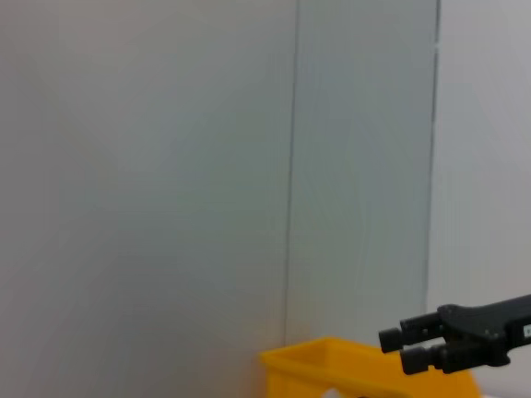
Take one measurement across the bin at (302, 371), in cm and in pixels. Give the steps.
True span ≈ 22.6 cm
Opposite edges: (266, 387), (477, 387)
Span in the image = 477 - 266 = 211 px
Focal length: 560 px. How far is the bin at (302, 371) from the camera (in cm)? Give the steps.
Depth = focal length * true span / span in the image = 560 * 22.6 / 211 = 60.0 cm
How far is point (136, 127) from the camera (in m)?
0.511
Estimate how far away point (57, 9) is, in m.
0.448
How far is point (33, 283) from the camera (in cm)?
44.4
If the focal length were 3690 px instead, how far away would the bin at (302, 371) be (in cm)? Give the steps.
Depth = focal length * true span / span in the image = 3690 * 22.6 / 211 = 395.2 cm
